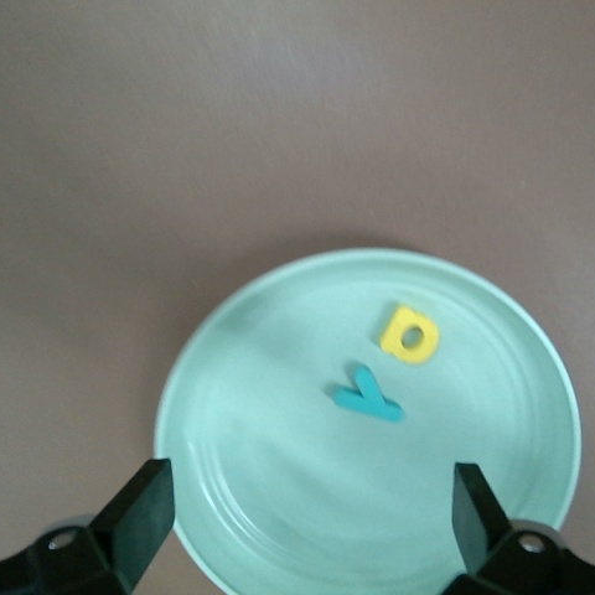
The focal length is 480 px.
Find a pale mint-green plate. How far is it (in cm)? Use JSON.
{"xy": [305, 495], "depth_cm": 24.8}
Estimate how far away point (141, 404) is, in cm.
24.3
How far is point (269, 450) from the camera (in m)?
0.242
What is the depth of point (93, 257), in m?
0.228
